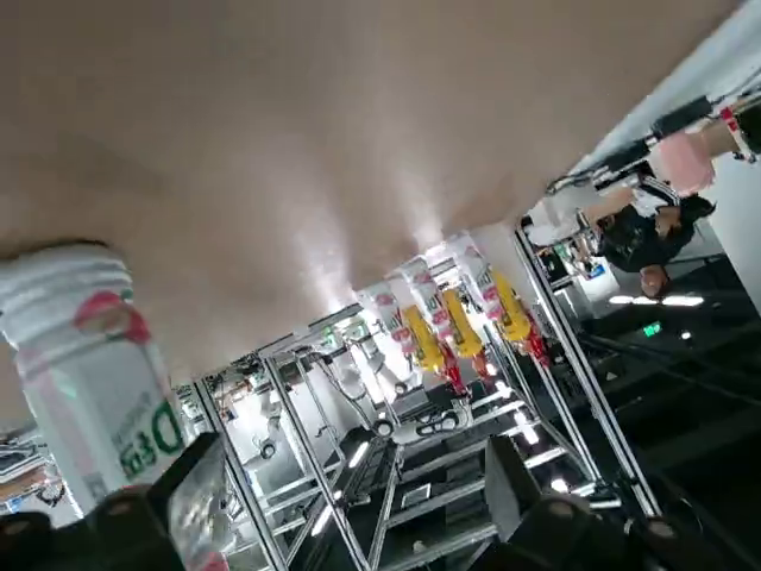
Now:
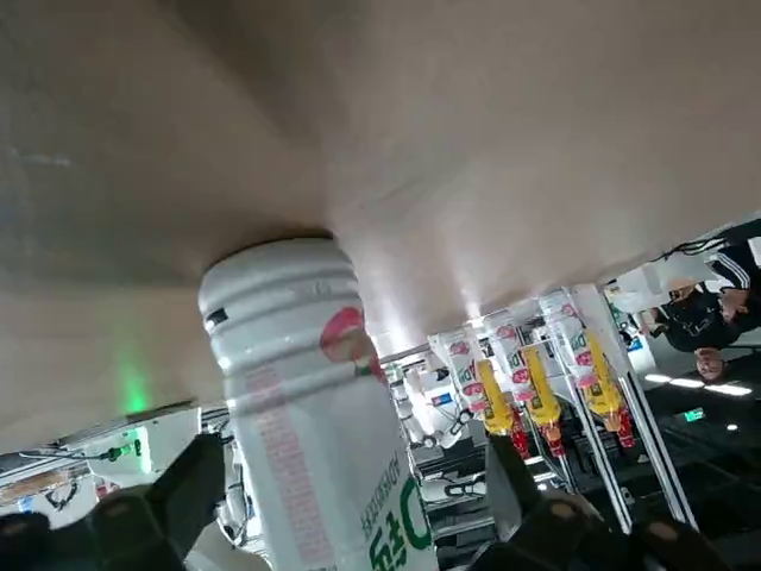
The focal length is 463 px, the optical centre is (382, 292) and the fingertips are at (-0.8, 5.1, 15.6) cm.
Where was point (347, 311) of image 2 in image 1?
[102, 295]
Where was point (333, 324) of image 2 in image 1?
[86, 306]
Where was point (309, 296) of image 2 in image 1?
[61, 289]
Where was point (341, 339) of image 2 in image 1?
[94, 316]
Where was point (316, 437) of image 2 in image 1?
[73, 388]
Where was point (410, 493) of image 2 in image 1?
[161, 417]
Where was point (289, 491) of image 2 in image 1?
[62, 427]
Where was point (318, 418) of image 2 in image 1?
[72, 374]
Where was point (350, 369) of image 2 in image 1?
[101, 337]
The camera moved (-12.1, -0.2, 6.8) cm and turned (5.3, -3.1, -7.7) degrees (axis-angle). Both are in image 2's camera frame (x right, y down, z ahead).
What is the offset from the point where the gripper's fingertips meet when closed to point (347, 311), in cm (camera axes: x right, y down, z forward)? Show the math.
In image 1: (102, 295)
Lens distortion: small
With the camera's turn undone = (102, 295) rotated by (-5.3, 3.1, 7.7) degrees = (134, 302)
Parallax in x = 134 - 347 = -213 px
Pixels from centre = 134 - 382 = -248 px
Depth = (focal length · move right - pixels from centre · move ahead) / parallax = (463 · (-12.1) - (-248) · 6.8) / (-213) = (-5602.3 - (-1686.4)) / (-213) = -3915.9 / (-213) = 18.4 cm
Right of the camera = (x - centre x) · depth / focal length = (347 - 382) · 18.4 / 463 = -1.4 cm
Down from the camera = (y - centre y) · depth / focal length = (311 - 292) · 18.4 / 463 = 0.8 cm
From the fingertips = (right, down, depth) - fingertips = (-1.4, 0.8, 18.4) - (-0.8, 5.1, 15.6) = (-0.6, -4.3, 2.8) cm
Between the fingers? no
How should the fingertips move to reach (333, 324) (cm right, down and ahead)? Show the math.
In image 1: (86, 306)
Lens distortion: small
With the camera's turn undone = (86, 306) rotated by (-5.3, 3.1, 7.7) degrees = (117, 311)
Parallax in x = 117 - 333 = -216 px
Pixels from centre = 117 - 382 = -265 px
Depth = (focal length · move right - pixels from centre · move ahead) / parallax = (463 · (-12.1) - (-265) · 6.8) / (-216) = (-5602.3 - (-1802)) / (-216) = -3800.3 / (-216) = 17.6 cm
Right of the camera = (x - centre x) · depth / focal length = (333 - 382) · 17.6 / 463 = -1.9 cm
Down from the camera = (y - centre y) · depth / focal length = (324 - 292) · 17.6 / 463 = 1.2 cm
From the fingertips = (right, down, depth) - fingertips = (-1.9, 1.2, 17.6) - (-0.8, 5.1, 15.6) = (-1.1, -3.9, 2.0) cm
Between the fingers? no
